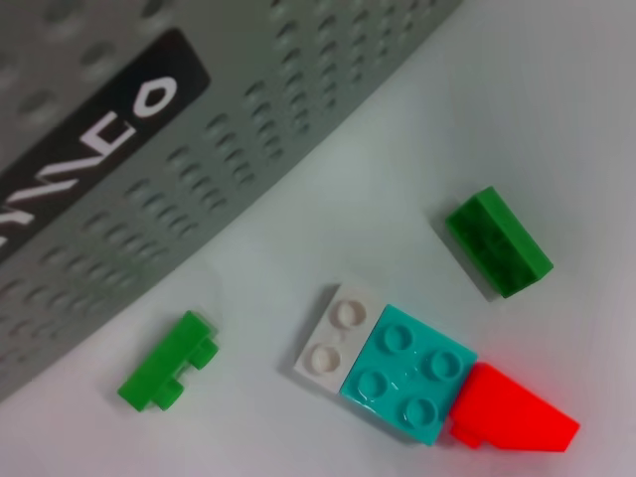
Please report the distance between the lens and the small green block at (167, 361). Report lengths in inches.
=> Approximately 7.2 inches.
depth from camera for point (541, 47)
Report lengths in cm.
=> Approximately 20.7 centimetres.
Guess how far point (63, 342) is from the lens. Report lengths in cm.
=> Approximately 17.1 centimetres.
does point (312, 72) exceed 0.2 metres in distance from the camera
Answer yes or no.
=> No.
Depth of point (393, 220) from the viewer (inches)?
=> Approximately 7.7 inches.
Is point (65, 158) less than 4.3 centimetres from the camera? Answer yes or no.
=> No.
